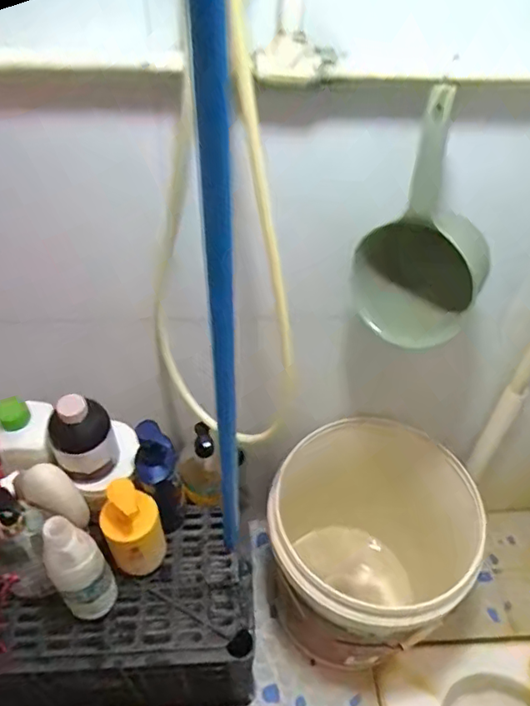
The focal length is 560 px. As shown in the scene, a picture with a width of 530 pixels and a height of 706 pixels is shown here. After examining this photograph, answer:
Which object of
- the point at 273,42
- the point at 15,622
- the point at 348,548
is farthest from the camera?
the point at 348,548

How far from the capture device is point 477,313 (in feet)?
2.470

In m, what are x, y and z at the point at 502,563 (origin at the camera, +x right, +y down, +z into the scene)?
(0.467, 0.415, 1.104)

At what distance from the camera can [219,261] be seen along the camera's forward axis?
14.92 inches

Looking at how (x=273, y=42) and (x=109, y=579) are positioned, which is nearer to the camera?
(x=273, y=42)

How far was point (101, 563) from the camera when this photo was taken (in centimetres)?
71.1

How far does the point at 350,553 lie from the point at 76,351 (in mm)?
633

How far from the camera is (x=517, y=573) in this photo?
1.094 meters

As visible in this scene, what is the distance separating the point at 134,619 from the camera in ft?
2.552

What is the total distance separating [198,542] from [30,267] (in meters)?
0.490

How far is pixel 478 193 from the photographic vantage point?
24.57 inches

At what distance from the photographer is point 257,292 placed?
0.742 metres

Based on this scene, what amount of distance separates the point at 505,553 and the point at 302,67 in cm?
100.4

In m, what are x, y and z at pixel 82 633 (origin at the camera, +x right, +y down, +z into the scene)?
(-0.249, 0.384, 0.764)

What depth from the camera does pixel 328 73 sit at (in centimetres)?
49.7

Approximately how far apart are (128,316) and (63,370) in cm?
17.5

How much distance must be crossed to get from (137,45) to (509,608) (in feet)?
3.537

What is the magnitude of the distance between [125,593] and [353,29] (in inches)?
30.27

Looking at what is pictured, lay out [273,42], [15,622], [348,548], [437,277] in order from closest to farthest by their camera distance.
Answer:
[273,42] < [437,277] < [15,622] < [348,548]

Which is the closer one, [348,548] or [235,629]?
[235,629]

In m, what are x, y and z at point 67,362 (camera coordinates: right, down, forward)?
(-0.299, 0.014, 0.848)

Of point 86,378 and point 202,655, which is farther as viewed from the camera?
point 86,378

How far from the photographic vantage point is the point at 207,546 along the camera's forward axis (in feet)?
2.823
